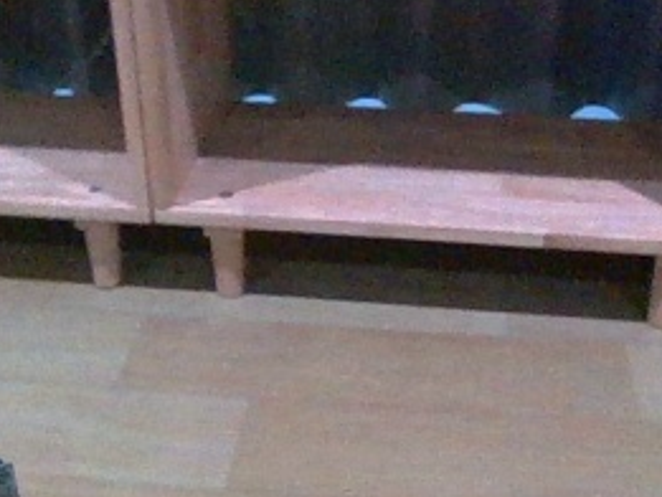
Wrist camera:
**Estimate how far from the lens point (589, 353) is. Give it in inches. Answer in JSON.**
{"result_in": 38.7}

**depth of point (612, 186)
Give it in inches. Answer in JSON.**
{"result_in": 43.3}

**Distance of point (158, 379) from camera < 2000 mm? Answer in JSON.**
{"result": true}

